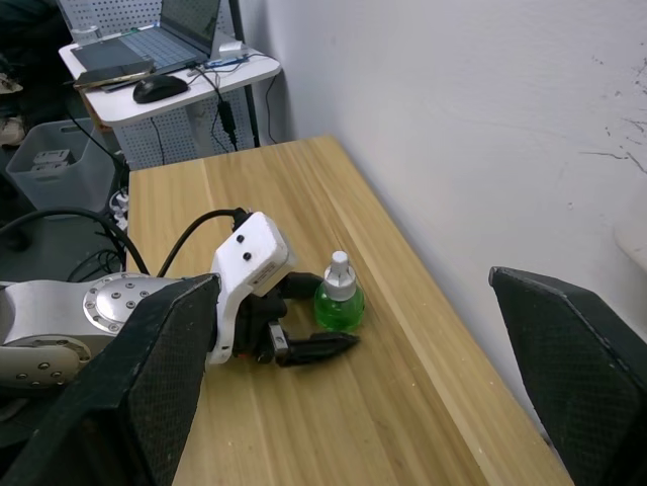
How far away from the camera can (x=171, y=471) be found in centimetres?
7.1

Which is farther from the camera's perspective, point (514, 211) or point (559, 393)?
point (514, 211)

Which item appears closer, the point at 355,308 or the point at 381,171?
the point at 355,308

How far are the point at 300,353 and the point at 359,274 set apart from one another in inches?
4.43

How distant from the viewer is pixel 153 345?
65mm

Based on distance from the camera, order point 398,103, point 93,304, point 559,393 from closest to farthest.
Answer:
point 559,393, point 93,304, point 398,103

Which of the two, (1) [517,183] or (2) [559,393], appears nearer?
(2) [559,393]

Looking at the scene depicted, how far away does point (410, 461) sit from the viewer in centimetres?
27.6

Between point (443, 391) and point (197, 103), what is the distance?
30.11 inches

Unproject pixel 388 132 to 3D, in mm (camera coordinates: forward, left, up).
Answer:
(460, -74, 126)

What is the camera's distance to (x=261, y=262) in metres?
0.252

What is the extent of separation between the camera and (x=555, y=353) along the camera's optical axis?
0.247 feet

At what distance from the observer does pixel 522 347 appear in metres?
0.090

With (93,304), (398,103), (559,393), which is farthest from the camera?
(398,103)

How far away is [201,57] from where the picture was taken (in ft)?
2.851

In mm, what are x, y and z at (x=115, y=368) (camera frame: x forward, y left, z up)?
(63, 33, -20)

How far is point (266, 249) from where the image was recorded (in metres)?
0.253

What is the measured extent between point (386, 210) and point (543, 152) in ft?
0.845

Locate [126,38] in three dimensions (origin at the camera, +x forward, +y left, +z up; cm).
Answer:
(94.0, 47.8, 48.6)

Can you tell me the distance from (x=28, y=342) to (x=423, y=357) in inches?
10.96

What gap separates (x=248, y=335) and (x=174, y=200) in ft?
0.879

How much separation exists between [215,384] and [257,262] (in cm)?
12.4

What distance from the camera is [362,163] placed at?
547 mm
